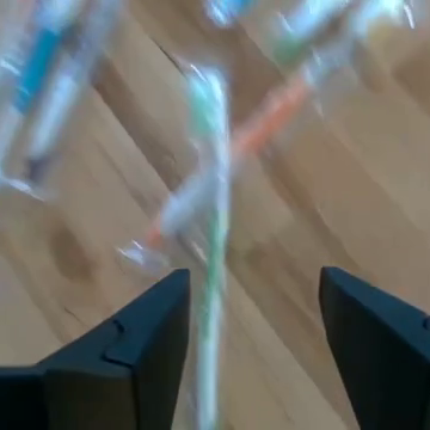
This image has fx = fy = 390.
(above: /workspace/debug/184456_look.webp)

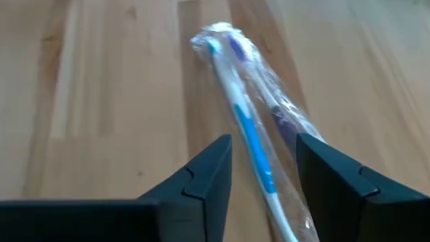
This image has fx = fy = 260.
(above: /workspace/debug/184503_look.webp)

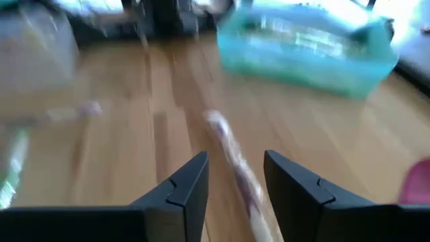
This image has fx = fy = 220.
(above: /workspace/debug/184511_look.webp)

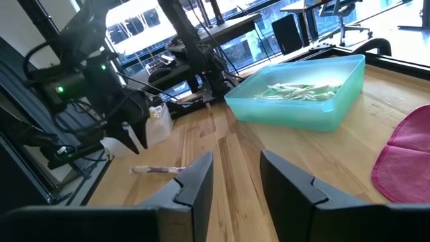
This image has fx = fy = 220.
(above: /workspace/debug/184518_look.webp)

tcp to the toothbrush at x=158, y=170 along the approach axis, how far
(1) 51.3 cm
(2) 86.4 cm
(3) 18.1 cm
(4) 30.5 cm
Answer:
4
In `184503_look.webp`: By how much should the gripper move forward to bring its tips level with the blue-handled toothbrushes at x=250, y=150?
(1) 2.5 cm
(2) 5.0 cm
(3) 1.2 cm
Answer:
2
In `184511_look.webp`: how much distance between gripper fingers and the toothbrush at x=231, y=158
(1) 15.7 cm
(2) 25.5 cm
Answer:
1
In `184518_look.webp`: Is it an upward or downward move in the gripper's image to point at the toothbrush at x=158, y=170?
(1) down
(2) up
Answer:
1
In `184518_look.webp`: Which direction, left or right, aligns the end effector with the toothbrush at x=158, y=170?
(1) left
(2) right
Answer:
1
